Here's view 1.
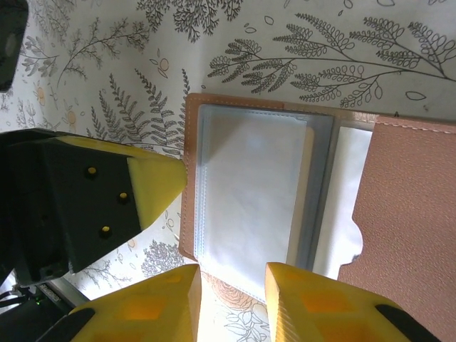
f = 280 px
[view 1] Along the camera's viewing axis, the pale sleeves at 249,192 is 143mm out.
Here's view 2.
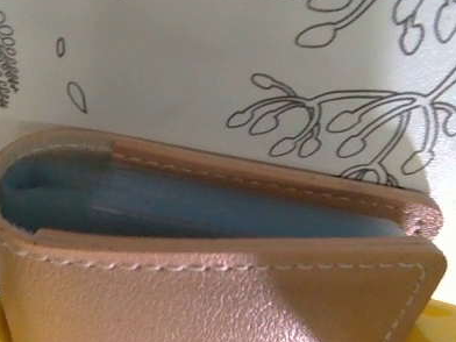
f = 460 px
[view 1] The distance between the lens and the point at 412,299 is 111mm.
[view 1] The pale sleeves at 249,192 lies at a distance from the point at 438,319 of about 91mm.
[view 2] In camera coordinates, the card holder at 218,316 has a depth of 69mm.
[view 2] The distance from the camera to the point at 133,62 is 70mm.
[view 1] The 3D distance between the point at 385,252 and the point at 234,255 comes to 78mm.
